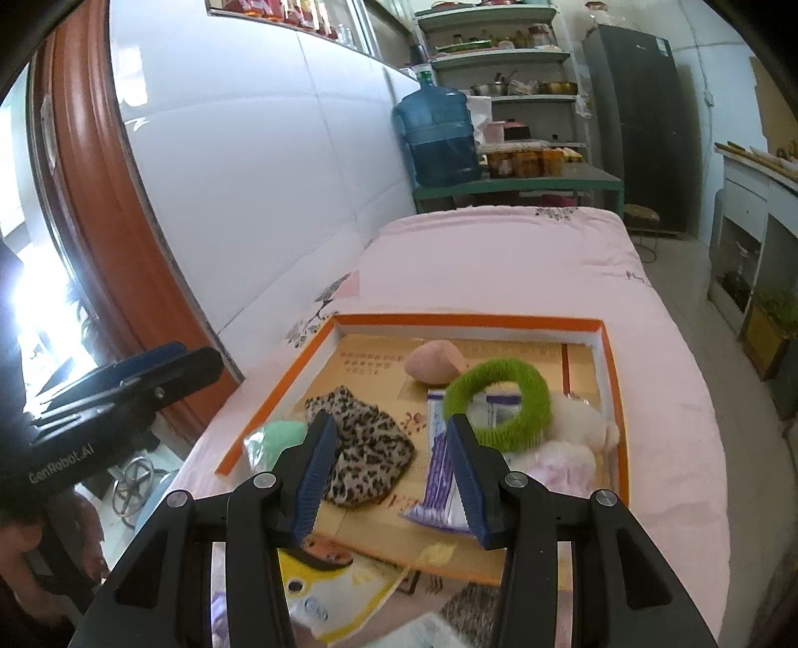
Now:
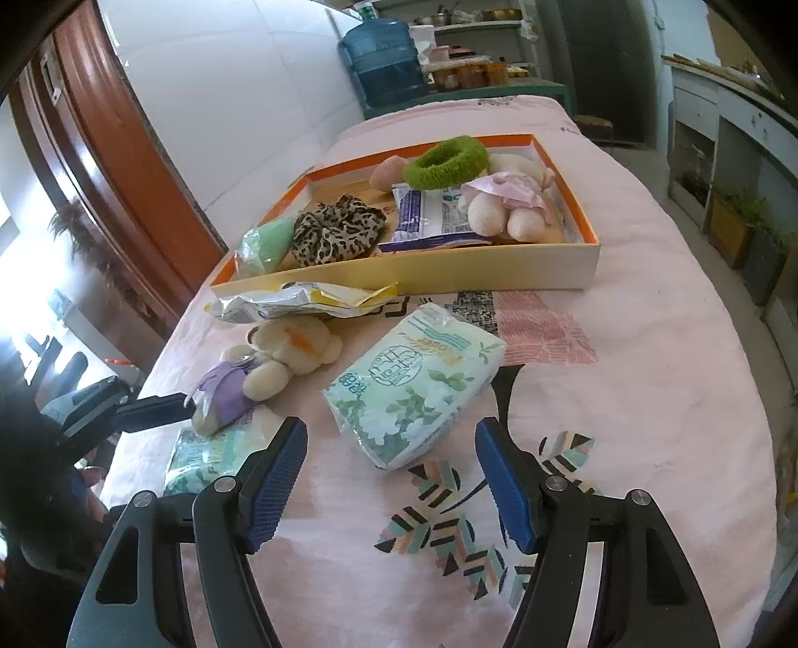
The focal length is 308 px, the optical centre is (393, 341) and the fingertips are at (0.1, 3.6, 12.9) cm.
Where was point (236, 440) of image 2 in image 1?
out of view
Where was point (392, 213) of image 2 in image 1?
[422, 431]
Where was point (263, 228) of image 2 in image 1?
[271, 424]
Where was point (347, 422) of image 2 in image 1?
out of view
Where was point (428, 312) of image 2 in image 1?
[430, 626]
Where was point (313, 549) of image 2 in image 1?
out of view
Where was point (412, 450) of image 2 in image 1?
out of view
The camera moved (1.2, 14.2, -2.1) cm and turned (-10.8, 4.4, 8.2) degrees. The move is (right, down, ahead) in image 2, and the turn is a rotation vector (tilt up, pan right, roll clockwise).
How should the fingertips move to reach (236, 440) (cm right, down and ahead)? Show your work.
Same point in image 1: out of view, so can't triangulate
Depth ~ 13.4 cm
Right of the camera ~ -7.9 cm
Down from the camera ~ 5.0 cm
From the fingertips = (right, down, depth) - fingertips = (-7.9, 5.0, 13.4) - (0.1, 3.6, 12.9) = (-8.0, 1.4, 0.5) cm
If I closed now, would that point be between the fingertips? no
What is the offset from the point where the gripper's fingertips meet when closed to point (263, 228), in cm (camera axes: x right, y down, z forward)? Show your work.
Same point in image 1: (271, 424)
Lens distortion: too large to triangulate
Depth ~ 24.2 cm
Right of the camera ~ -11.5 cm
Down from the camera ~ -10.0 cm
From the fingertips = (right, down, depth) - fingertips = (-11.5, -10.0, 24.2) - (0.1, 3.6, 12.9) = (-11.6, -13.6, 11.3) cm
If I closed now, would that point be between the fingertips? no
